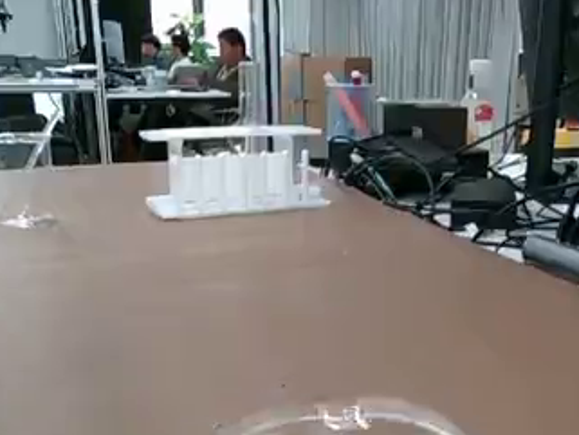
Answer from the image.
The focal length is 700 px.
shallower of the point at (188, 168) and the point at (426, 329): The point at (426, 329)
the point at (426, 329)–the point at (125, 426) distance: 22.5 centimetres
the point at (125, 426) camera range: 37.8 centimetres
